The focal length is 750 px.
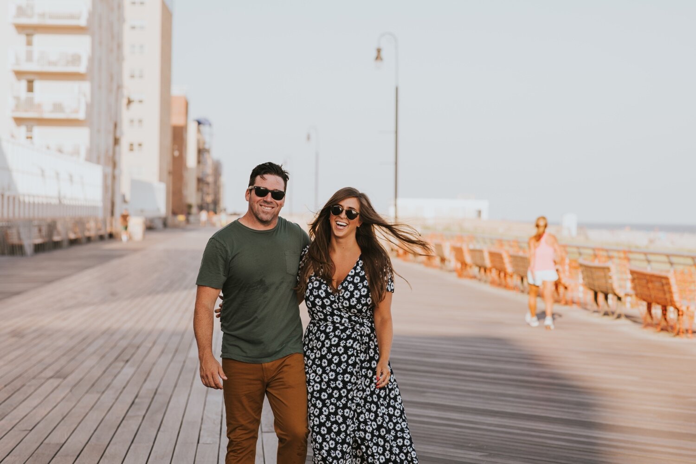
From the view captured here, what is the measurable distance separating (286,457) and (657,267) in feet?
90.5

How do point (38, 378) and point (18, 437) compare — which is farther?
point (38, 378)

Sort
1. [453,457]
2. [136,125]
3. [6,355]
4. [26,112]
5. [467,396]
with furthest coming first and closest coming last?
[136,125]
[26,112]
[6,355]
[467,396]
[453,457]

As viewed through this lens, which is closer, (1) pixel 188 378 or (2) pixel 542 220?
(1) pixel 188 378

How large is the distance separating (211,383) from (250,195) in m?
0.89

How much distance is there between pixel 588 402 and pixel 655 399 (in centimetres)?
68

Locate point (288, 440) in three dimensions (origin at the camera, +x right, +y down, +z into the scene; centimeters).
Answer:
(-28, 97, 352)

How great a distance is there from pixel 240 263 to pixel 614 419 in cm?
381

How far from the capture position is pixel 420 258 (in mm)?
27047

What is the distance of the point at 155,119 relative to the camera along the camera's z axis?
7738 centimetres

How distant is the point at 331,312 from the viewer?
3.55 metres

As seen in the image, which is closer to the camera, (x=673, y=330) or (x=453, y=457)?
(x=453, y=457)

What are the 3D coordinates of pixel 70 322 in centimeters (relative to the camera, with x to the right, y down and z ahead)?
(-392, 128, 1064)

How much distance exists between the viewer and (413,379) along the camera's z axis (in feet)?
23.5

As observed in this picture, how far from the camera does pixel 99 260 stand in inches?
965

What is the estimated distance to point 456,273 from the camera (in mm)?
20719

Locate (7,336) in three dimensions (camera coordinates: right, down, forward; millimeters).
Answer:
(-4210, 1287, 9289)

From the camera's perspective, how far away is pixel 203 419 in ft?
18.6

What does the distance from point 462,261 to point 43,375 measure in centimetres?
1405

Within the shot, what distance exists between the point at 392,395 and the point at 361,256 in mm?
687

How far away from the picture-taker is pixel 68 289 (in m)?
15.2

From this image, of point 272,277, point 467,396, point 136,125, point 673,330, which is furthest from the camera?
point 136,125

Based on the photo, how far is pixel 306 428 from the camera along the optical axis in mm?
3551
